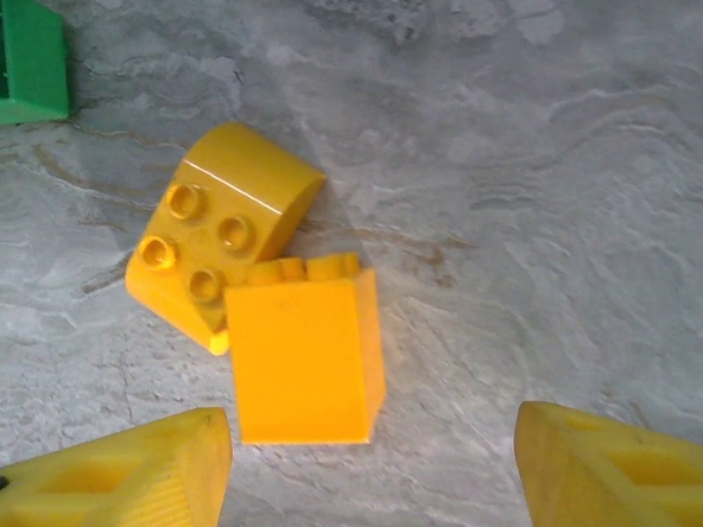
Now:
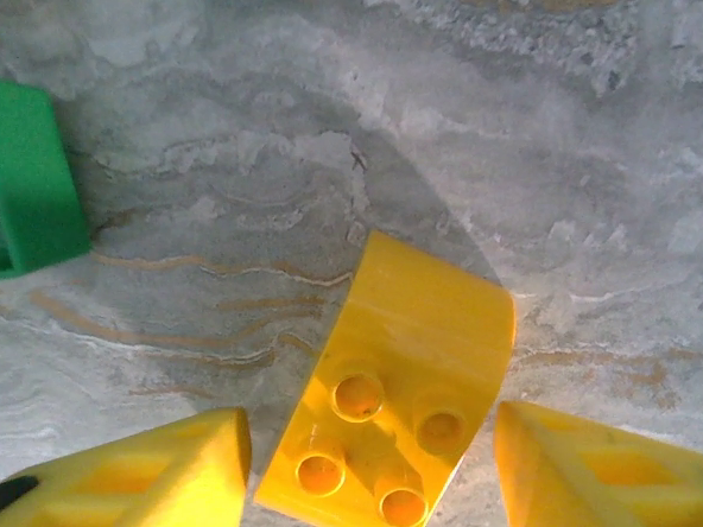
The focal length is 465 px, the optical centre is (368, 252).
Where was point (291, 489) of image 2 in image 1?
[144, 273]
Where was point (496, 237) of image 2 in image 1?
[323, 137]
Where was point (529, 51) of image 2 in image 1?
[352, 11]
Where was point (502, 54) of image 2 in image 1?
[335, 12]
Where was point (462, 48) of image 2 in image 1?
[309, 7]
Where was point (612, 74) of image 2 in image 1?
[408, 28]
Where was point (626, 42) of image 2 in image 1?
[418, 7]
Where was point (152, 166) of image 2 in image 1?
[116, 71]
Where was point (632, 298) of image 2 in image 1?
[418, 193]
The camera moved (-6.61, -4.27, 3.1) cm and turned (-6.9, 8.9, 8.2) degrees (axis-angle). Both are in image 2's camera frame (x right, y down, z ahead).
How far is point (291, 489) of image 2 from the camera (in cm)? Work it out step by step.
Match in image 1: (144, 273)
Lens distortion: small
Corrected for the turn = (144, 273) rotated by (6.9, -8.9, -8.2) degrees = (50, 257)
Shift in x = 50 - 291 = -241 px
Pixels from centre = 50 - 368 = -318 px
Depth = (focal length × move right - pixels from centre × move ahead) / shift = (465 × (-6.61) - (-318) × 3.1) / (-241) = (-3073.65 - (-985.8)) / (-241) = -2087.85 / (-241) = 8.7 cm
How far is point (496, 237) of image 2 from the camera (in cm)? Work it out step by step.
Match in image 1: (323, 137)
Lens distortion: small
Corrected for the turn = (323, 137) rotated by (6.9, -8.9, -8.2) degrees = (224, 85)
Shift in x = 224 - 496 = -272 px
Pixels from centre = 224 - 368 = -144 px
Depth = (focal length × move right - pixels from centre × move ahead) / shift = (465 × (-6.61) - (-144) × 3.1) / (-272) = (-3073.65 - (-446.4)) / (-272) = -2627.25 / (-272) = 9.7 cm
